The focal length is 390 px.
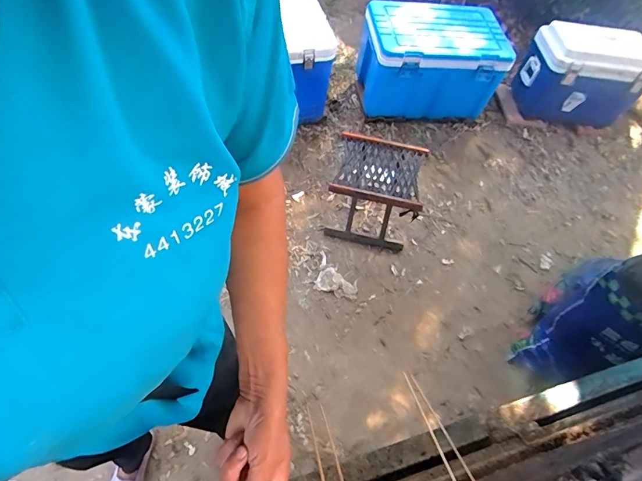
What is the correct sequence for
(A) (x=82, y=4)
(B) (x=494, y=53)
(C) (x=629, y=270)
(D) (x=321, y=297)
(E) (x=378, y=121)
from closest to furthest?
(A) (x=82, y=4) < (C) (x=629, y=270) < (D) (x=321, y=297) < (B) (x=494, y=53) < (E) (x=378, y=121)

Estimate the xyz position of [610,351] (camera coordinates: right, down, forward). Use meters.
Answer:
(0.740, 0.286, 0.986)

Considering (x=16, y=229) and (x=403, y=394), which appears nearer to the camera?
(x=16, y=229)

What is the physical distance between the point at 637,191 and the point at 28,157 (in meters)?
2.130

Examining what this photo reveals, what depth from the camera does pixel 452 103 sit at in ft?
5.424

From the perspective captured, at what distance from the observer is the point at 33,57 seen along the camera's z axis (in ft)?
0.472

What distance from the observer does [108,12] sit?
153mm

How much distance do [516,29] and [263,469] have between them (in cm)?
246.1

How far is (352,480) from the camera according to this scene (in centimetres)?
63.4

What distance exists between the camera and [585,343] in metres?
1.055

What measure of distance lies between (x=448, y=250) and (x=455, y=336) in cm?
35.0

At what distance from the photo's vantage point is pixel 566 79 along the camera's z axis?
1.681 metres

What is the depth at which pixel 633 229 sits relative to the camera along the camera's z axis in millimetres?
1623

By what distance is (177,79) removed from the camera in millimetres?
178

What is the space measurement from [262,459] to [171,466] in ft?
3.001

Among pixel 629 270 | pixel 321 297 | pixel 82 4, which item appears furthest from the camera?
pixel 321 297

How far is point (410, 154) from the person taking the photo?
53.58 inches

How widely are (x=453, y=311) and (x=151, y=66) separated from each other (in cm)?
137.9

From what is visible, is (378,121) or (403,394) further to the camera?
(378,121)

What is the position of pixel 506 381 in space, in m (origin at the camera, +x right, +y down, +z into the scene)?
(0.605, 0.461, 1.250)

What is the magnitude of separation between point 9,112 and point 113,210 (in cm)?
5.8

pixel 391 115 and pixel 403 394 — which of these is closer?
pixel 403 394

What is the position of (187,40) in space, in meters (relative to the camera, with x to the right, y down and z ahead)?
(-0.060, -0.090, 0.176)
